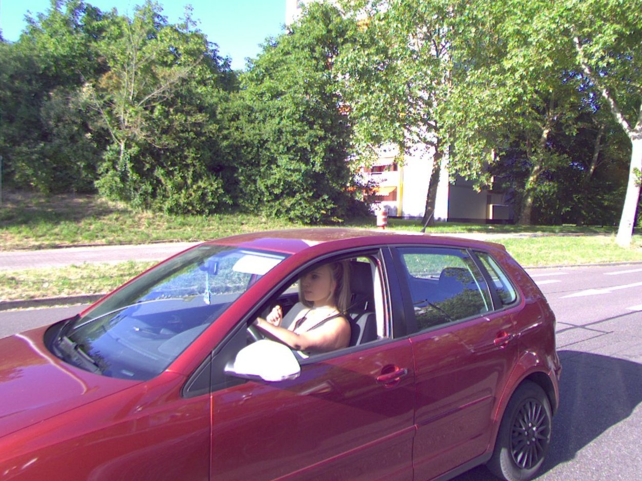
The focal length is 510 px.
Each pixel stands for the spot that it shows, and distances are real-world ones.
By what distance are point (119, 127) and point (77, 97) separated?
1.81 meters

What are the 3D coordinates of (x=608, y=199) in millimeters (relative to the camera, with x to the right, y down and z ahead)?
(21721, -2973, 37783)

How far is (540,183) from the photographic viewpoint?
38519 millimetres

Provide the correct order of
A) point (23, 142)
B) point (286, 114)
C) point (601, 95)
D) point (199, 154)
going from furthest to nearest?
point (601, 95) → point (286, 114) → point (199, 154) → point (23, 142)

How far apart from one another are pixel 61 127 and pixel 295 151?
30.1ft

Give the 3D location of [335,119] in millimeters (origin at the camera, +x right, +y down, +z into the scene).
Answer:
(673, -5514, 23973)

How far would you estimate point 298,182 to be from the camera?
73.0 feet

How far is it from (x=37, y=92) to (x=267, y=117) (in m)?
9.50

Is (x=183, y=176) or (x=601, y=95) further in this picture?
(x=601, y=95)

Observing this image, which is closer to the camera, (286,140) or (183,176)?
(183,176)

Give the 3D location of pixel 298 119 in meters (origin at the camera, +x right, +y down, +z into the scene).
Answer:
(-1.06, -5.38, 23.45)

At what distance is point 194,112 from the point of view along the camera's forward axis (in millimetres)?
20178

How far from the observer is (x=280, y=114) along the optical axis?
2292 cm

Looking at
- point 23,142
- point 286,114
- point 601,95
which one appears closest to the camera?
point 23,142

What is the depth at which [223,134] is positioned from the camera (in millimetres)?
21956

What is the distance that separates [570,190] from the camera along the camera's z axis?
127 ft

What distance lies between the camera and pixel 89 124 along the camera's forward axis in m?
19.8

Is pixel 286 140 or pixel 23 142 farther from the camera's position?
pixel 286 140

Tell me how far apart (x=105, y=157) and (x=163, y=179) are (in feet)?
7.57

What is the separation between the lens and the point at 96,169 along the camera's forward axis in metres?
19.8

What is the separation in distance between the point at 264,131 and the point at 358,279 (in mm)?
19129

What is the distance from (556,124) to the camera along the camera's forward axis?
40.4 m

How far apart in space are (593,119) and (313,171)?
29.5 metres
